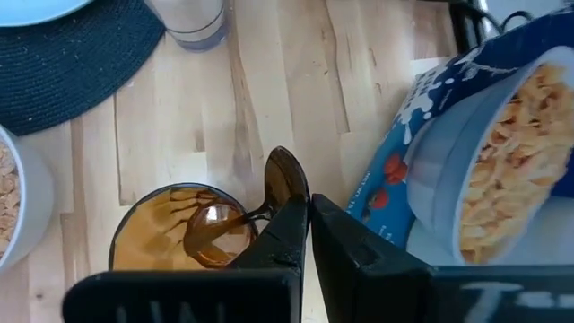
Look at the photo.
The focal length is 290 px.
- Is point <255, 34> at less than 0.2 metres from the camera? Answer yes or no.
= no
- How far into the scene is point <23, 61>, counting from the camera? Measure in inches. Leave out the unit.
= 11.4
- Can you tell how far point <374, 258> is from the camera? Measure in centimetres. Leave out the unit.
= 6.2
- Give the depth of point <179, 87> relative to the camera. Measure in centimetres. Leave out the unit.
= 29.6
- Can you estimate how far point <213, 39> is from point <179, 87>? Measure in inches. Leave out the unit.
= 2.3
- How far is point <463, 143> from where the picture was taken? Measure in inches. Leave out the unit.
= 7.3
